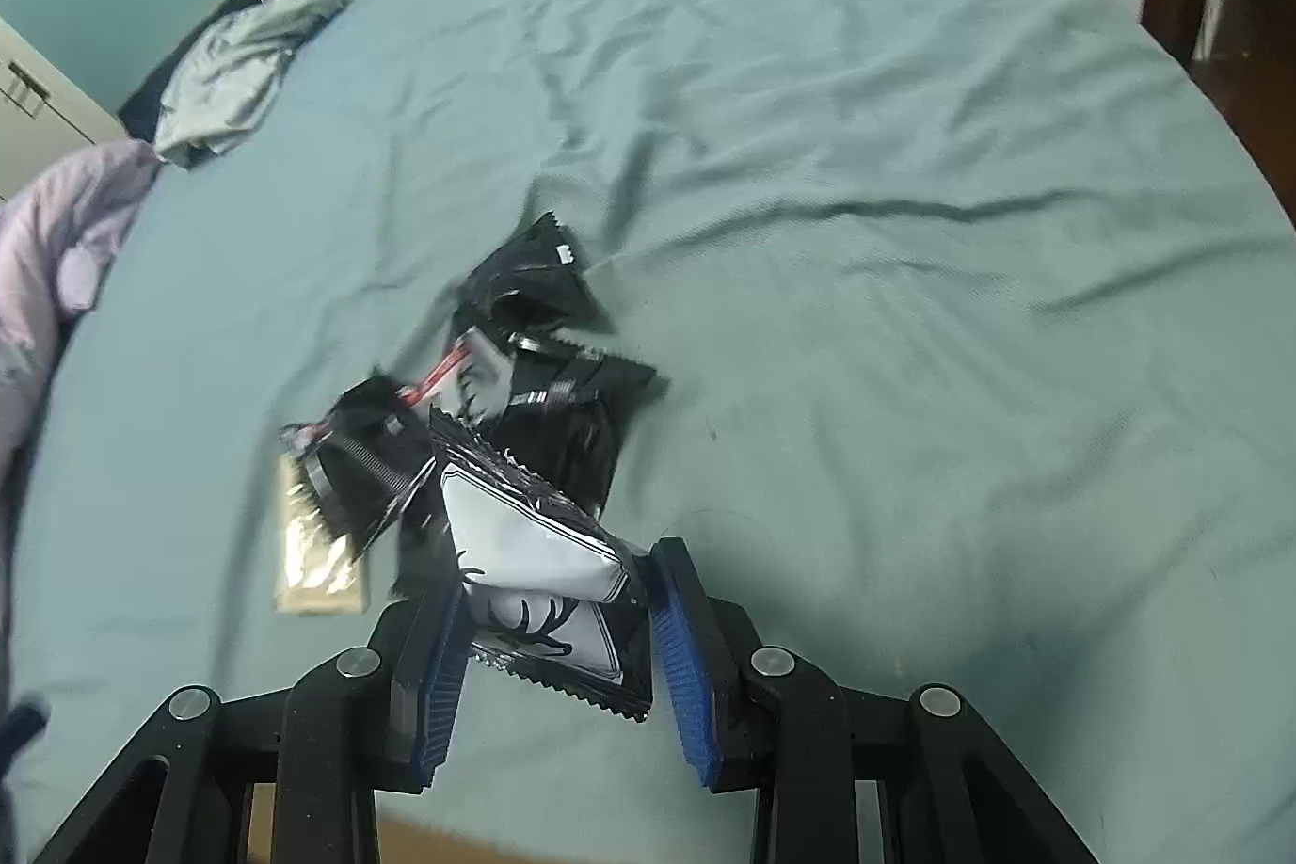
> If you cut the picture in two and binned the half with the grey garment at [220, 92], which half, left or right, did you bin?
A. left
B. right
A. left
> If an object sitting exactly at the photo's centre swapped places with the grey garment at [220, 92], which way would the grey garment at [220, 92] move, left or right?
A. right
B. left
A. right
